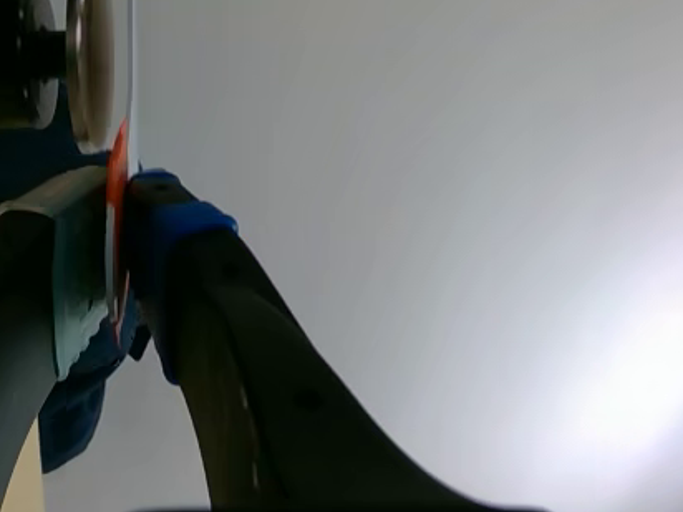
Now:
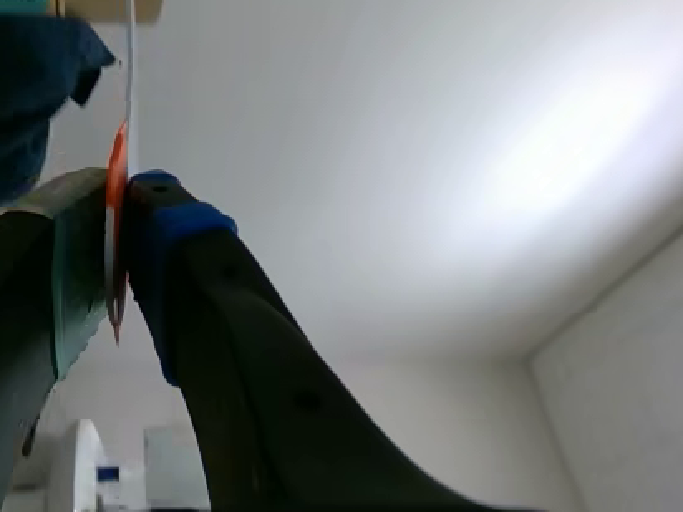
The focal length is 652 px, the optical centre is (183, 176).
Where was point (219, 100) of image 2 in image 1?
hidden
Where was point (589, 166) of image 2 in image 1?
[675, 400]
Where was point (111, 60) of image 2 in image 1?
hidden
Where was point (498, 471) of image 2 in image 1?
out of view
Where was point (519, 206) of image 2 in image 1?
[607, 447]
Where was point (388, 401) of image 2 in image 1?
out of view
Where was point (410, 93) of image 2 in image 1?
[464, 329]
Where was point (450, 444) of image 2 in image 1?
out of view
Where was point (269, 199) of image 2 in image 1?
hidden
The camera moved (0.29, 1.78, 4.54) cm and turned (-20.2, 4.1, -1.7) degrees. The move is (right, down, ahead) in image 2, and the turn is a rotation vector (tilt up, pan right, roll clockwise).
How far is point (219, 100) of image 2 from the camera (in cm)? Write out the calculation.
In image 1: hidden, so can't triangulate
Estimated depth ≈ 140.3 cm
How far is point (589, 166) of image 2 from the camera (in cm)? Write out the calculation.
In image 1: (675, 400)
Lens distortion: too large to triangulate
Estimated depth ≈ 164.5 cm
